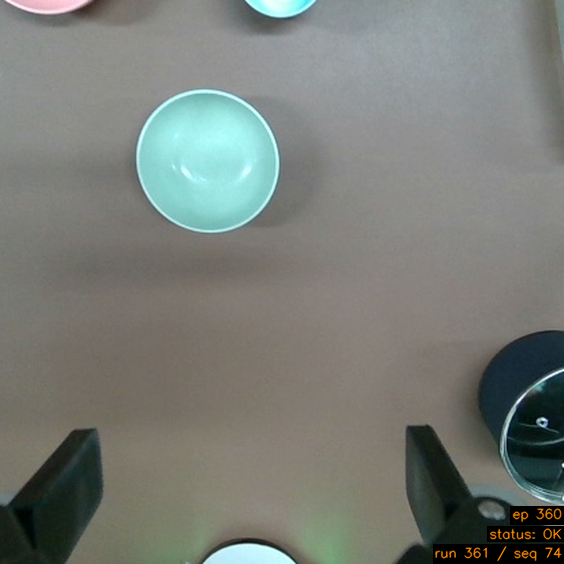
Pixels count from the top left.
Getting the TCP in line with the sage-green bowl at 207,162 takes 68 millimetres left and 101 millimetres up.
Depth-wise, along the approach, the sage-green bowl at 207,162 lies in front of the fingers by 375 millimetres.
